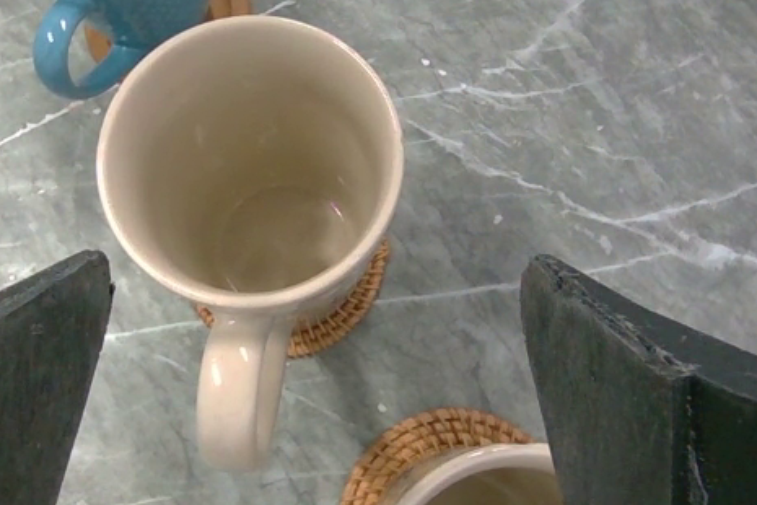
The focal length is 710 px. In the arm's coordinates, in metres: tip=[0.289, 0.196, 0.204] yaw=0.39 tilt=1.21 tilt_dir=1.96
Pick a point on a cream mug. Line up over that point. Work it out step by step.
Cream mug: pixel (249, 137)
Spot straight below the gripper: (331, 361)
Gap right in the picture ≈ -0.031 m
Gap up in the picture ≈ 0.079 m
Picture right, in the arm's axes = (cos(yaw), sin(yaw)) = (cos(0.39), sin(0.39)) = (0.925, 0.380)
Picture up, in the arm's axes = (-sin(yaw), cos(yaw)) = (-0.380, 0.925)
Move = gap right × picture right + gap up × picture up = -0.031 × (0.925, 0.380) + 0.079 × (-0.380, 0.925) = (-0.059, 0.061) m
Target = tip + move = (0.289, 0.196) + (-0.059, 0.061) = (0.230, 0.257) m
Distance to move = √((-0.059)² + 0.061²) = 0.085 m
Already lined up (within 0.02 m)? 0.085 ≥ 0.02, so no
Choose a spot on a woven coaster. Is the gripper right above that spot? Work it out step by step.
Woven coaster: pixel (441, 430)
Spot straight below the gripper: (331, 361)
Gap right in the picture ≈ 0.050 m
Gap up in the picture ≈ -0.031 m
Picture right, in the arm's axes = (cos(yaw), sin(yaw)) = (cos(0.39), sin(0.39)) = (0.925, 0.380)
Picture up, in the arm's axes = (-sin(yaw), cos(yaw)) = (-0.380, 0.925)
Move = gap right × picture right + gap up × picture up = 0.050 × (0.925, 0.380) + (-0.031) × (-0.380, 0.925) = (0.058, -0.010) m
Target = tip + move = (0.289, 0.196) + (0.058, -0.010) = (0.347, 0.186) m
Distance to move = √(0.058² + (-0.010)²) = 0.059 m
Lined up (within 0.02 m)? 0.059 ≥ 0.02, so no
